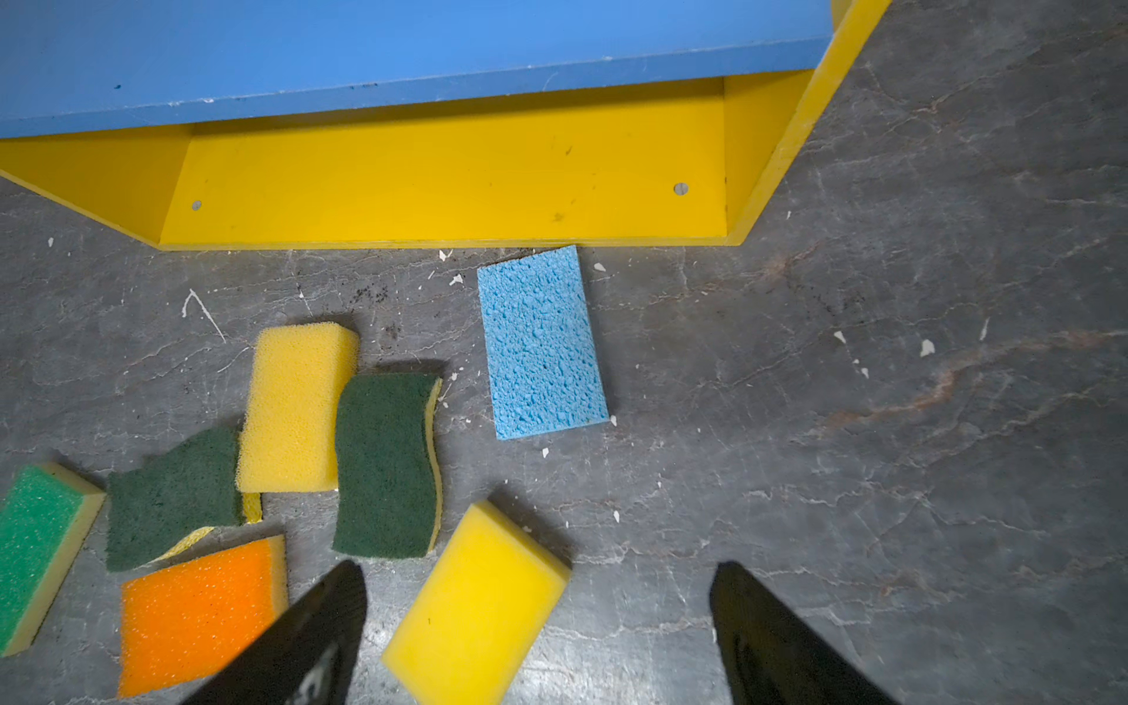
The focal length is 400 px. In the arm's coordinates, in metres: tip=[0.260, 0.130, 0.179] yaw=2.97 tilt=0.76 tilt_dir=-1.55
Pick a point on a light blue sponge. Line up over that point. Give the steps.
Light blue sponge: pixel (546, 385)
Where the gripper would land: (582, 511)
Gap right in the image ≈ -0.021 m
Gap up in the image ≈ 0.075 m
Image right, in the arm's axes = (cos(yaw), sin(yaw)) = (cos(2.97), sin(2.97)) = (-0.985, 0.171)
Image up, in the arm's axes = (-sin(yaw), cos(yaw)) = (-0.171, -0.985)
Move = gap right * image right + gap up * image up = -0.021 * (-0.985, 0.171) + 0.075 * (-0.171, -0.985) = (0.008, -0.077) m
Goal = tip + move = (0.260, 0.130) + (0.008, -0.077) = (0.268, 0.053) m
Distance to move = sqrt(0.008^2 + (-0.077)^2) = 0.077 m
Lined up to begin with (within 0.02 m)? 0.077 >= 0.02, so no
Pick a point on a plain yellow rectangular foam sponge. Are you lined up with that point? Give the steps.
Plain yellow rectangular foam sponge: pixel (483, 606)
Where the gripper would land: (582, 511)
Gap right in the image ≈ -0.056 m
Gap up in the image ≈ -0.046 m
Image right, in the arm's axes = (cos(yaw), sin(yaw)) = (cos(2.97), sin(2.97)) = (-0.985, 0.171)
Image up, in the arm's axes = (-sin(yaw), cos(yaw)) = (-0.171, -0.985)
Move = gap right * image right + gap up * image up = -0.056 * (-0.985, 0.171) + (-0.046) * (-0.171, -0.985) = (0.063, 0.036) m
Goal = tip + move = (0.260, 0.130) + (0.063, 0.036) = (0.323, 0.166) m
Distance to move = sqrt(0.063^2 + 0.036^2) = 0.073 m
Lined up (within 0.02 m)? 0.073 >= 0.02, so no
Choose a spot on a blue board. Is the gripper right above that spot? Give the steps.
Blue board: pixel (103, 64)
Where the gripper would land: (582, 511)
Gap right in the image ≈ -0.244 m
Gap up in the image ≈ 0.227 m
Image right, in the arm's axes = (cos(yaw), sin(yaw)) = (cos(2.97), sin(2.97)) = (-0.985, 0.171)
Image up, in the arm's axes = (-sin(yaw), cos(yaw)) = (-0.171, -0.985)
Move = gap right * image right + gap up * image up = -0.244 * (-0.985, 0.171) + 0.227 * (-0.171, -0.985) = (0.202, -0.265) m
Goal = tip + move = (0.260, 0.130) + (0.202, -0.265) = (0.462, -0.135) m
Distance to move = sqrt(0.202^2 + (-0.265)^2) = 0.333 m
Lined up (within 0.02 m)? 0.333 >= 0.02, so no
